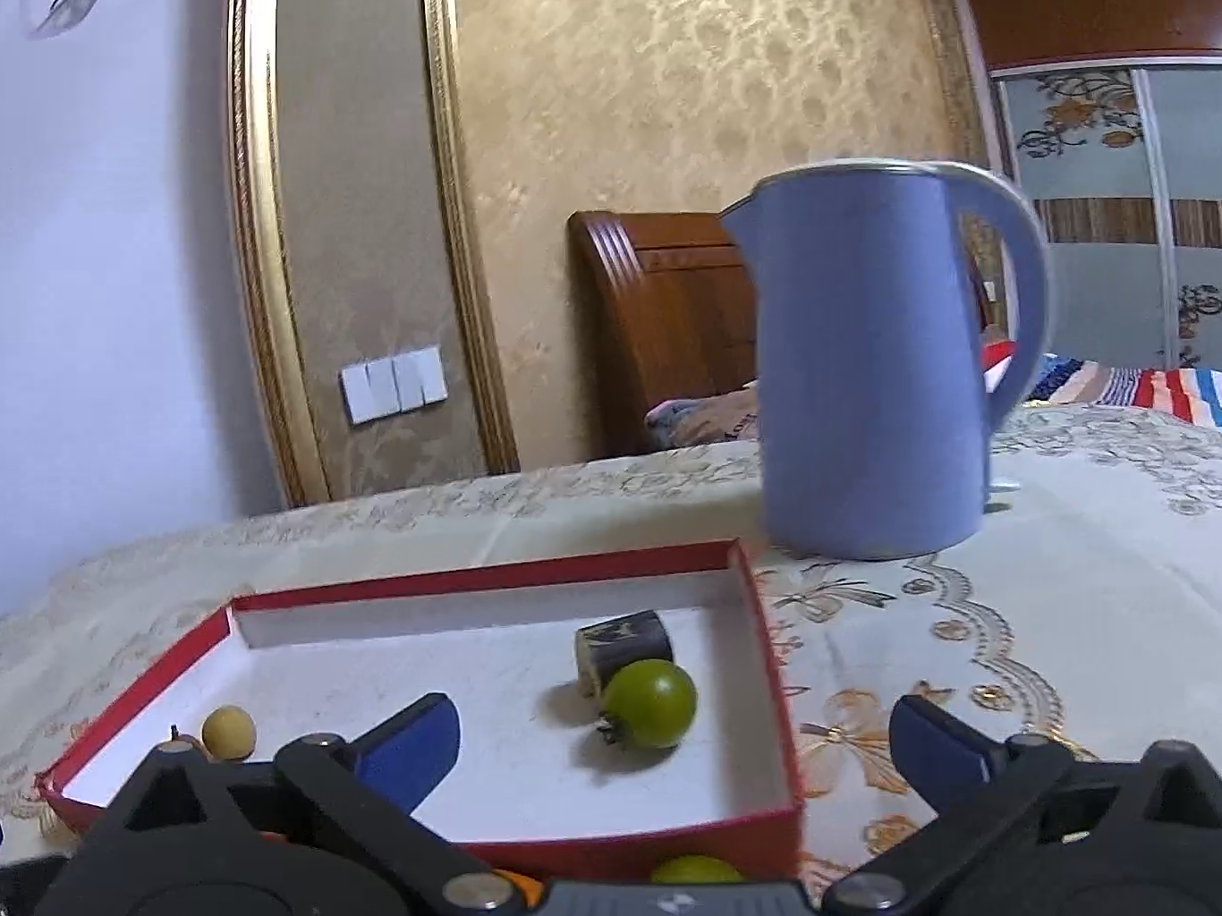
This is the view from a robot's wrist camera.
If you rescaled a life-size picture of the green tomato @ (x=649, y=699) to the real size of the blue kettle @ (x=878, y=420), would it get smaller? No.
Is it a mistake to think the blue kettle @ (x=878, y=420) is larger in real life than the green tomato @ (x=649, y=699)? No.
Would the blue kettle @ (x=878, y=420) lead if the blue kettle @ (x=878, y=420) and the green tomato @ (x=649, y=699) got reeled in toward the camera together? No.
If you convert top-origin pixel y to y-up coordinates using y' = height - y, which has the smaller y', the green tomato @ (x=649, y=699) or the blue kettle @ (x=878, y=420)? The green tomato.
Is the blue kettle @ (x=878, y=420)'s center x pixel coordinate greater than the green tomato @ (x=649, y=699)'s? Yes.
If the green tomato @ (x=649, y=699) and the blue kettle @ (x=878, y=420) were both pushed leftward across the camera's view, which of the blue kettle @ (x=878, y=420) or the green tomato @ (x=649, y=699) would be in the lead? The green tomato.
